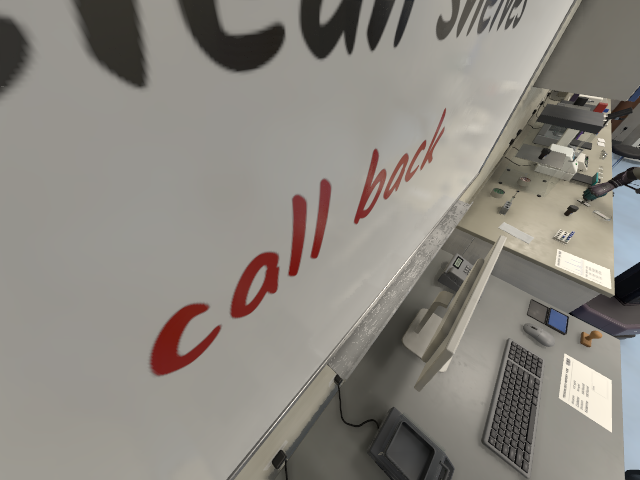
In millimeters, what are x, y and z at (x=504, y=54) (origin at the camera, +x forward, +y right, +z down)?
(326, 261, -262)

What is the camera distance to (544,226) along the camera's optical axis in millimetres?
1343

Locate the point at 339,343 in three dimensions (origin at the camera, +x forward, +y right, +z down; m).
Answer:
(0.446, 0.038, 0.200)

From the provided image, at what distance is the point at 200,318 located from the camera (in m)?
0.120

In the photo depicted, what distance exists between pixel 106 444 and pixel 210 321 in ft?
0.238

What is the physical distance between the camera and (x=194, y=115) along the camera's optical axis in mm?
73

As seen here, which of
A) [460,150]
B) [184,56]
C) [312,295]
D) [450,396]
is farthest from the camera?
[450,396]

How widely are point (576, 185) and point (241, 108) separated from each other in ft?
8.154

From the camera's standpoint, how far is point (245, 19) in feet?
0.231

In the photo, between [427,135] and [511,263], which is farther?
[511,263]

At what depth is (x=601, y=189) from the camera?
141.2 cm

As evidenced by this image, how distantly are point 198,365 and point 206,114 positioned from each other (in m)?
0.138

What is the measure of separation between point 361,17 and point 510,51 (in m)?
0.402

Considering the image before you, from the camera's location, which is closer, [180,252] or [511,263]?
[180,252]

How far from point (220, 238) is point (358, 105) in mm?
106

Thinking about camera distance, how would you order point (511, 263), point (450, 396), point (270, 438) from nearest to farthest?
point (270, 438), point (450, 396), point (511, 263)

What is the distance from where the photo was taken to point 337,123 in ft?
0.415

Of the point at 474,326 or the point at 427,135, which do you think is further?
the point at 474,326

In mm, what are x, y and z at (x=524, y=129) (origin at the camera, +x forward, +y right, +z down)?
(2329, 2066, -1116)

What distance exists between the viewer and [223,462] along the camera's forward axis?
26.9cm

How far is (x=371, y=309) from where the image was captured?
51.6 cm

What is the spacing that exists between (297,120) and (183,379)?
15.5 cm

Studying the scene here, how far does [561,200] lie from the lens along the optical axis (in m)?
1.531
